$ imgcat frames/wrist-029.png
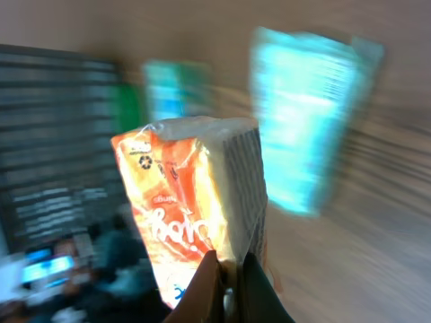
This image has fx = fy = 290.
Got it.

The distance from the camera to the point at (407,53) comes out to 0.15 m.
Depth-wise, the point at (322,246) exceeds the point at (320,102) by 0.05 m.
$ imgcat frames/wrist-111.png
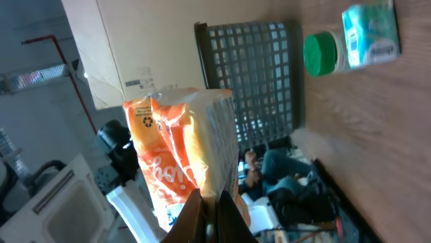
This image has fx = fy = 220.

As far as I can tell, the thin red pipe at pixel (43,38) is 3.00 m from the camera.
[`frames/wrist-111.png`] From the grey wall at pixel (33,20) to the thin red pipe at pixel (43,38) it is 0.24 m.
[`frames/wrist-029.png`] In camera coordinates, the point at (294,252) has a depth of 0.26 m.
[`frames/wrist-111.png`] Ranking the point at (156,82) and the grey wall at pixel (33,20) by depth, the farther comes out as the grey wall at pixel (33,20).
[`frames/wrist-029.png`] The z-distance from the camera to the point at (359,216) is 0.19 m.
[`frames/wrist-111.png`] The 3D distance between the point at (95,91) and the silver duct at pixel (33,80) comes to 2.92 m.
